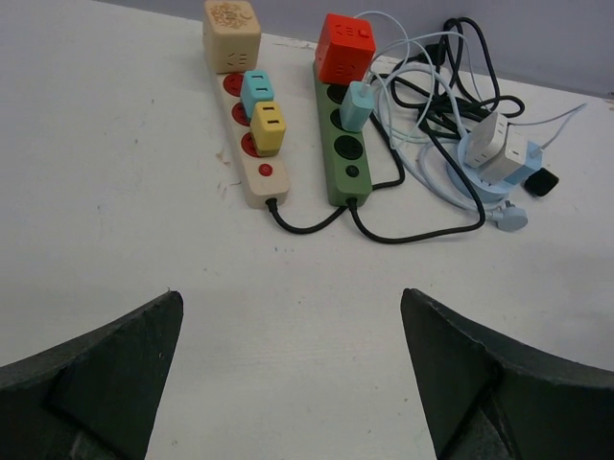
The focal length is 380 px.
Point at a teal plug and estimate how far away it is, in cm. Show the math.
Pixel: (257, 91)
Endpoints: (241, 98), (272, 87)
Size in the image = sqrt((272 - 241)^2 + (98 - 87)^2) = 33 px
Physical size: about 3.7 cm
Distance from the camera = focal length * physical size / size in the image = 380 * 3.7 / 33 = 42.6 cm
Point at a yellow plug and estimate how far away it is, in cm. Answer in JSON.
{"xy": [267, 128], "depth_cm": 37.8}
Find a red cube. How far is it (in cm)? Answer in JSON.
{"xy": [346, 48], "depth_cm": 44.7}
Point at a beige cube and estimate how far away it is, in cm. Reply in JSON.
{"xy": [231, 34], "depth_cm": 40.7}
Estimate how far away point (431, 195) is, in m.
0.50
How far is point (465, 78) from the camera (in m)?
0.64
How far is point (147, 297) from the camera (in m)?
0.35
